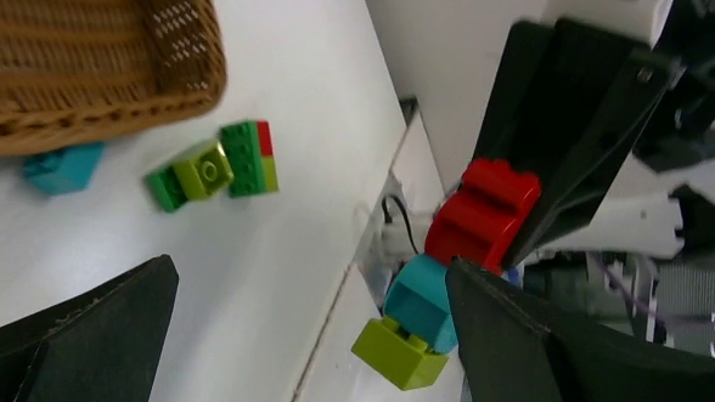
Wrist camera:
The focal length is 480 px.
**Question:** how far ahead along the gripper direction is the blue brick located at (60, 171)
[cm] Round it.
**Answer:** 9 centimeters

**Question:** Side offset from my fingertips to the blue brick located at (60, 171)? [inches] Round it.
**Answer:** left 5 inches

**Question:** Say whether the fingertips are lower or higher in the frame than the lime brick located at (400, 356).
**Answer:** higher

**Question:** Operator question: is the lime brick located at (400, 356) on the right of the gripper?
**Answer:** yes

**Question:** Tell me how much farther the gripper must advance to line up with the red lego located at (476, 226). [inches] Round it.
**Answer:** 2 inches

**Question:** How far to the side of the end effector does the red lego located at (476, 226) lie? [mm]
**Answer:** right 75 millimeters

